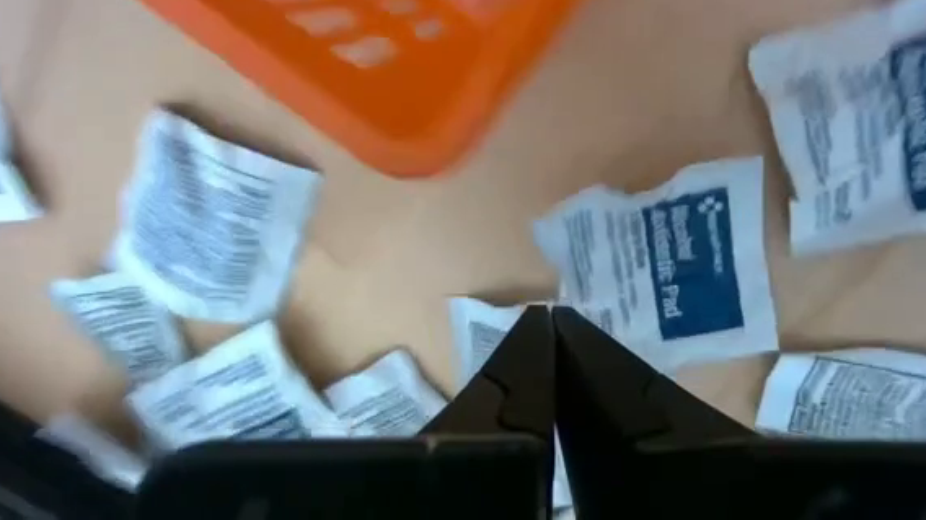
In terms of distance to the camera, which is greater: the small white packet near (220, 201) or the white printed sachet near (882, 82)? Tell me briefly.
The small white packet is more distant.
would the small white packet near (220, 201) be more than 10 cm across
No.
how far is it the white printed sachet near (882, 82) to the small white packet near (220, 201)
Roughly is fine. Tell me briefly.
Estimated: 14 cm.
